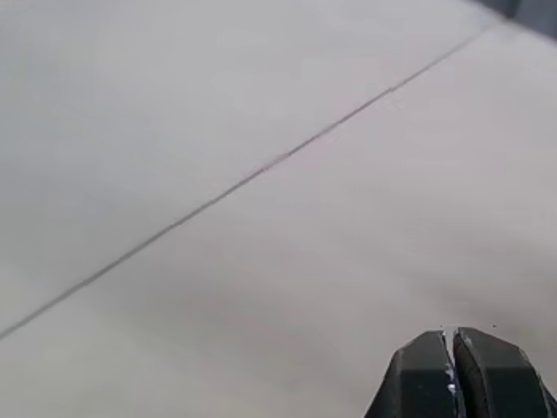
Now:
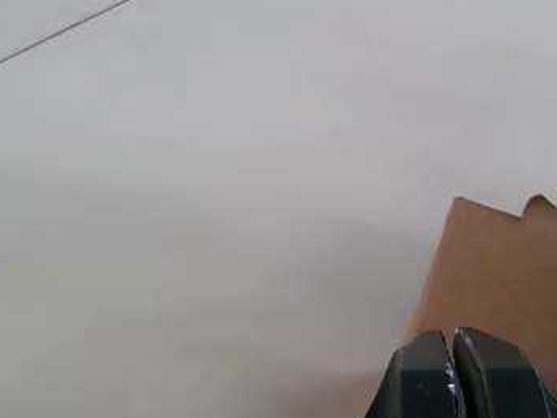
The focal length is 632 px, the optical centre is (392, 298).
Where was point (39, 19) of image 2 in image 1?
[321, 113]
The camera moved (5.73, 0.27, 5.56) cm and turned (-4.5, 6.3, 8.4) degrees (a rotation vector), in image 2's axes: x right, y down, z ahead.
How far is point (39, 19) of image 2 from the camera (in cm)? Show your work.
Match in image 1: (321, 113)
Lens distortion: too large to triangulate
Depth ≈ 25.3 cm
